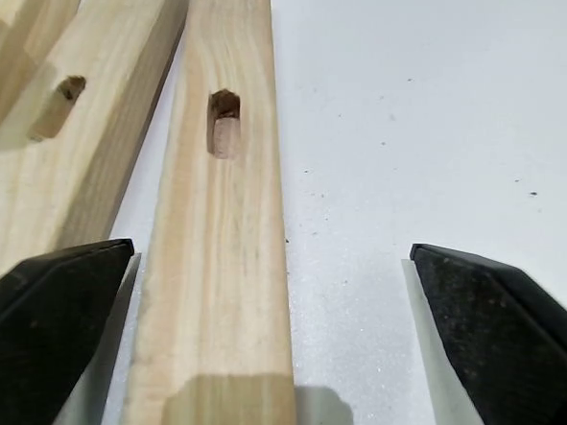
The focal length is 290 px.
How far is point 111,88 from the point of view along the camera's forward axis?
0.107 meters

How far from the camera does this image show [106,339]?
0.083 meters

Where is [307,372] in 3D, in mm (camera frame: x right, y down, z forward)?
(7, 47, 82)

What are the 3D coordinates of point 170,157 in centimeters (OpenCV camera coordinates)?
(-3.6, -1.7, 9.3)

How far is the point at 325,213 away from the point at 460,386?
6.5cm

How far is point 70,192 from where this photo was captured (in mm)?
85

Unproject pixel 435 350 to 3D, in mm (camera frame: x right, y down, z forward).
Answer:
(45, 41, 86)

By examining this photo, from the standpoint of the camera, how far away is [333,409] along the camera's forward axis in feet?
0.256

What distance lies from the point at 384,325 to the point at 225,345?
2.04 inches

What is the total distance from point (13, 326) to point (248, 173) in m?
0.066

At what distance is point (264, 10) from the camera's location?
0.463 feet

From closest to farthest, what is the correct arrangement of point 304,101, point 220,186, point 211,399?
point 211,399 → point 220,186 → point 304,101

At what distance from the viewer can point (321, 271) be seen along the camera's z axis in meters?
0.098

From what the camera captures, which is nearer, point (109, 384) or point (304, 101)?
point (109, 384)

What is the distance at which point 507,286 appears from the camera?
0.201 ft

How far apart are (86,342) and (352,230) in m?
0.087

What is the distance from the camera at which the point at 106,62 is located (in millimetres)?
114

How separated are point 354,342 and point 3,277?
0.089 meters

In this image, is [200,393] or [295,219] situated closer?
[200,393]

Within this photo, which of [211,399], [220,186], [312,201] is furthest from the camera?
[312,201]

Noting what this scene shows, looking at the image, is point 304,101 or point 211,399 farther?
point 304,101

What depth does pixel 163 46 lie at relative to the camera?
138 mm

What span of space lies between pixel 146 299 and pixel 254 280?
2.7 cm
